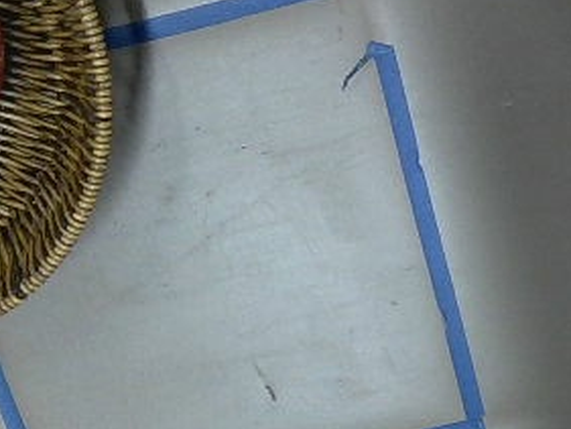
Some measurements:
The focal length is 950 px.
Distance of the spot at (68,214) from the lens, in m? Just the number.
Answer: 0.435
Range to the spot at (525,167), in m? Just the number.
Answer: 0.439
Work out how far the spot at (110,240) is from the camera's viewpoint. Give it in m. Just the number.
Answer: 0.475
Guess how far the spot at (244,405) is from the lens. Give it in m. Just the number.
Answer: 0.496
I need to know if the spot at (372,145) is closer than 0.3 m to the camera.
Answer: No.
